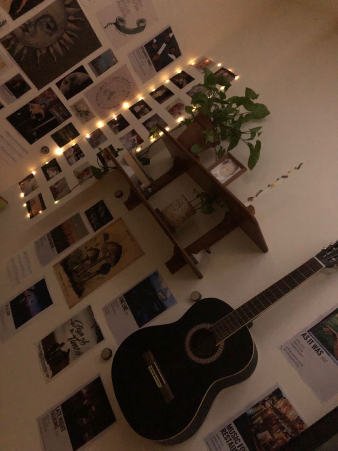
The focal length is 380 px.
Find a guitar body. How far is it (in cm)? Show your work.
Pixel: (179, 372)
Edge pixels: (125, 416), (245, 327)
Size in the image = √((245 − 125)² + (416 − 327)²) = 149 px
Real size ≈ 47.5 cm
Depth = focal length × real size / size in the image = 380 × 47.5 / 149 = 121.1 cm
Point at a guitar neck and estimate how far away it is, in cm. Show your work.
Pixel: (264, 300)
Edge pixels: (216, 333), (319, 261)
Size in the image = √((319 − 216)² + (333 − 261)²) = 126 px
Real size ≈ 41.1 cm
Depth = focal length × real size / size in the image = 380 × 41.1 / 126 = 124.0 cm
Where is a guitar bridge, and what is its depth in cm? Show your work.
Pixel: (158, 376)
Edge pixels: (145, 352), (170, 401)
Size in the image = √((170 − 145)² + (401 − 352)²) = 55 px
Real size ≈ 17.3 cm
Depth = focal length × real size / size in the image = 380 × 17.3 / 55 = 119.5 cm
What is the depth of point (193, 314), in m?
1.269
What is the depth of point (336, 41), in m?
1.736
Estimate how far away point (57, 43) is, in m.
1.593
